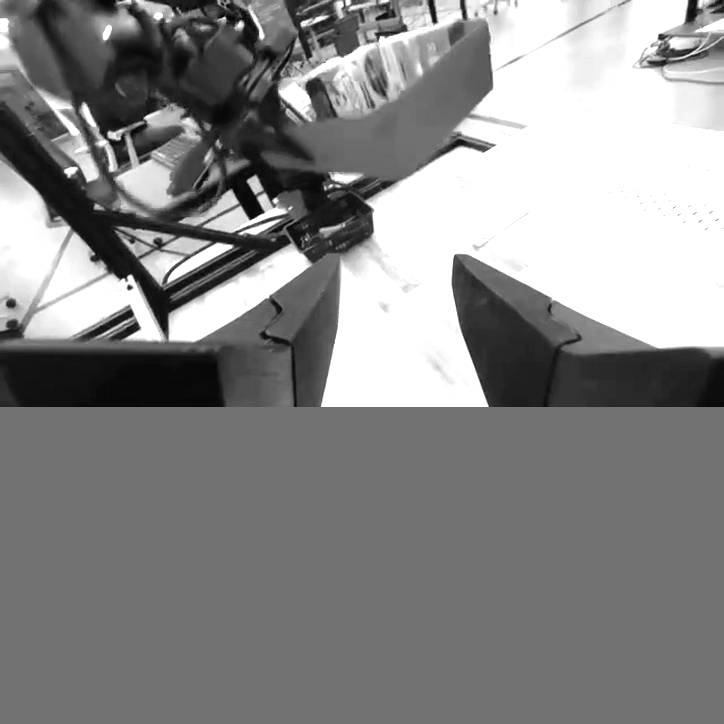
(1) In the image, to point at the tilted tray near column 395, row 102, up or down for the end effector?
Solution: up
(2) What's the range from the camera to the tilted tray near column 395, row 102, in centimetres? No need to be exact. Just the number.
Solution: 31
